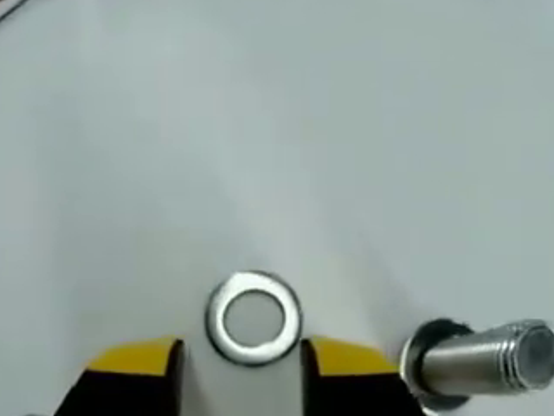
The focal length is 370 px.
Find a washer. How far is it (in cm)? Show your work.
Position in the image: (241, 283)
Edge pixels: (206, 318), (302, 318)
Size in the image = 302 − 206 = 96 px
Physical size ≈ 3.6 cm
Depth = focal length × physical size ÷ size in the image = 370 × 3.6 ÷ 96 = 13.9 cm
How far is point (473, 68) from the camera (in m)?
0.186
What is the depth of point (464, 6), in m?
0.220
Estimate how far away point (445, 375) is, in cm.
8.4
